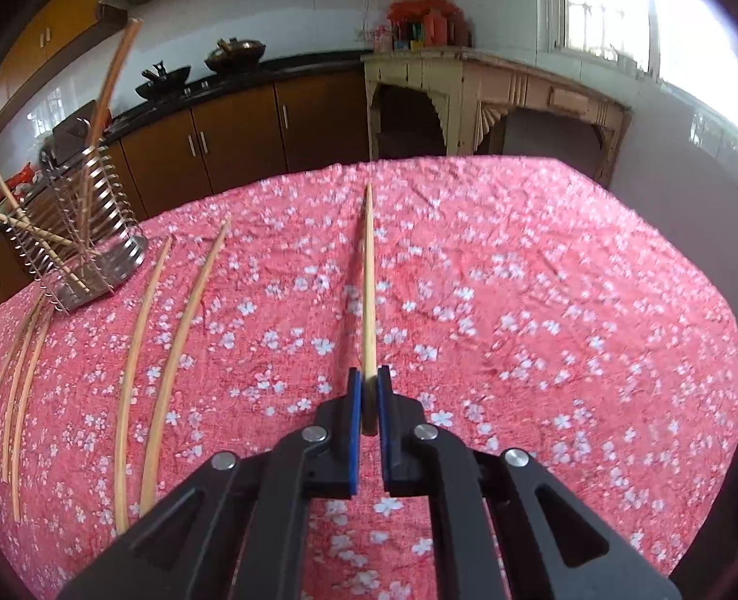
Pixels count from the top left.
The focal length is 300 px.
Point (150,184) lies at roughly 979 millimetres from the camera.
Point (541,160) sits 399 millimetres from the camera.
Between point (224,339) and point (380,268), the greater distance from the camera belongs to point (380,268).
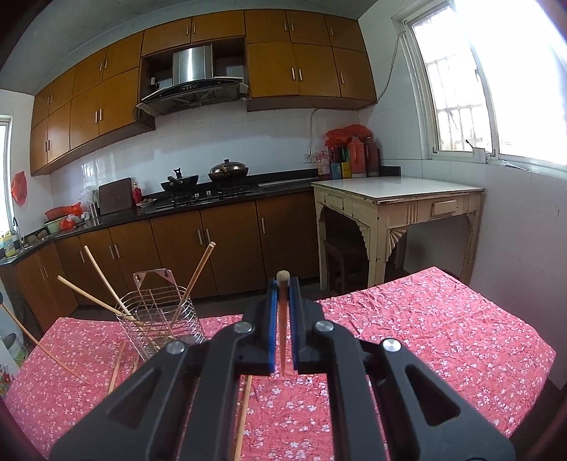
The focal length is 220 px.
Point (307,417) lies at roughly 209 millimetres from the camera.
Point (414,243) sits 1473 millimetres from the camera.
Between point (141,254) and point (382,169), the greater distance from the camera belongs to point (382,169).
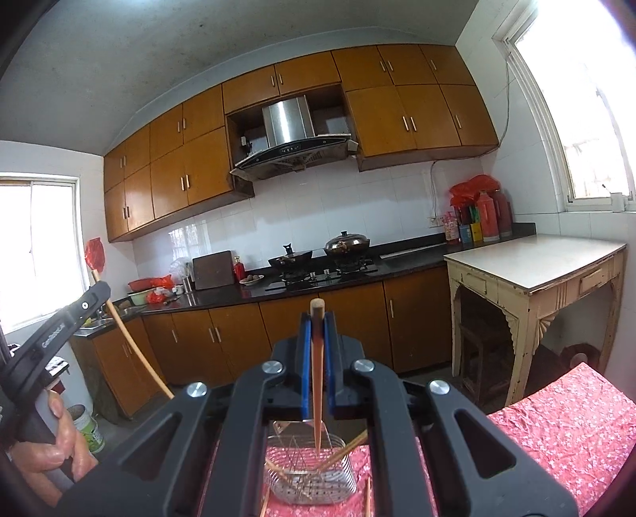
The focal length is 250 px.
Point (424,326) lies at roughly 1306 millimetres from the camera.
Point (389,220) sits 1782 millimetres from the camera.
Between point (449,206) and point (159,265), the greater distance from the camera belongs to point (159,265).
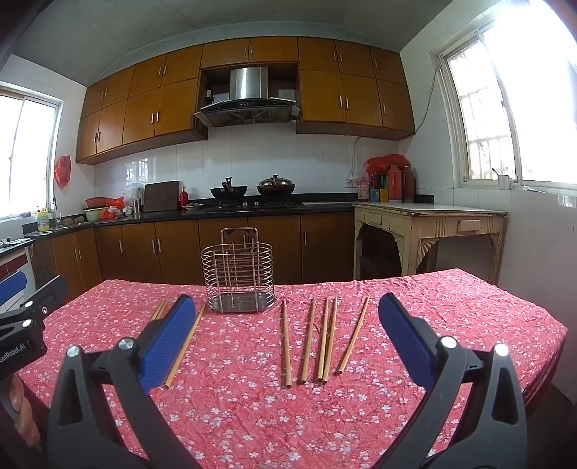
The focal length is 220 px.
Point (309,100) lies at roughly 1550 millimetres from the camera.
Point (250,113) sits 1621 millimetres from the camera.
Between point (409,262) and point (202,200), the greater distance from the camera belongs to point (202,200).
